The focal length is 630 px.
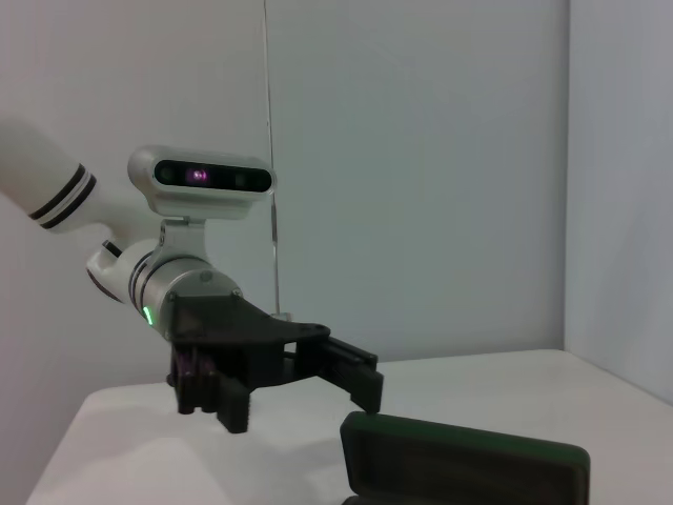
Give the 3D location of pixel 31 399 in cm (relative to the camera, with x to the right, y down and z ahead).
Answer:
(-35.1, 16.3, 72.1)

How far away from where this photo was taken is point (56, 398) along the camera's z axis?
72.7 centimetres

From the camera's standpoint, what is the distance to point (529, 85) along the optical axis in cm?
76.8

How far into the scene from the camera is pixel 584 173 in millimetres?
757

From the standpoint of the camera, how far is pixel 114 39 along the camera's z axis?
66.7 cm

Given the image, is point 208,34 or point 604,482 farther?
point 208,34

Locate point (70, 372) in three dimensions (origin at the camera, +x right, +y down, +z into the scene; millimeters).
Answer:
(-308, 134, 726)

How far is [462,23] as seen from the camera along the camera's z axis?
73.7cm

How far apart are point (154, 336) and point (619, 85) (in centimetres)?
58.5

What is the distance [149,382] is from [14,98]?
13.38 inches

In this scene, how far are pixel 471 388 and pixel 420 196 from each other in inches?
9.13

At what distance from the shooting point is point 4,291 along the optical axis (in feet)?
2.290

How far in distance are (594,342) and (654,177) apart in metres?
0.217

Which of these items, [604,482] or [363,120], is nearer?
[604,482]

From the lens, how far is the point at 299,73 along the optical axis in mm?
709

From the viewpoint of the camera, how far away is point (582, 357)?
0.800 meters

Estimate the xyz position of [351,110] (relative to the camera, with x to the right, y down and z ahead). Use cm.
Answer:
(0.9, -16.4, 72.9)

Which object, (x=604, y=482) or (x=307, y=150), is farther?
(x=307, y=150)

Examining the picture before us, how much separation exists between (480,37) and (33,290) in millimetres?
579

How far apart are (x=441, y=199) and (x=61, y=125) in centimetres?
43.1

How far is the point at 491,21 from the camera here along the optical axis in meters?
0.744
